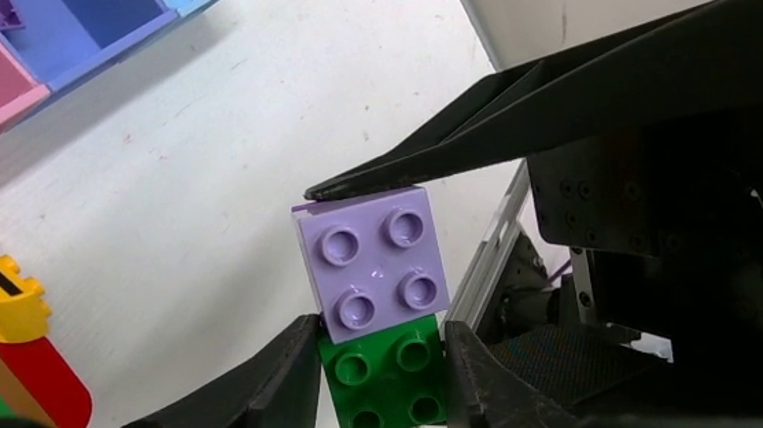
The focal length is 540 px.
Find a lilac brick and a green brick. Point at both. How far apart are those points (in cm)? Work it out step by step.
Lilac brick: at (372, 253), depth ≈ 13.2 cm
Green brick: at (387, 375), depth ≈ 14.3 cm
Offset in the image plane ≈ 3.2 cm
Depth offset = 14.3 - 13.2 = 1.1 cm
Distance = √(offset in the image plane² + depth offset²) = √(3.2² + 1.1²) = 3.4 cm
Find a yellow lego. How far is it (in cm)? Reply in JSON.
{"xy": [11, 313], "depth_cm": 21.8}
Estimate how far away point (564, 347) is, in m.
0.175
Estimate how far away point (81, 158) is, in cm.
29.3
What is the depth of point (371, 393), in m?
0.144
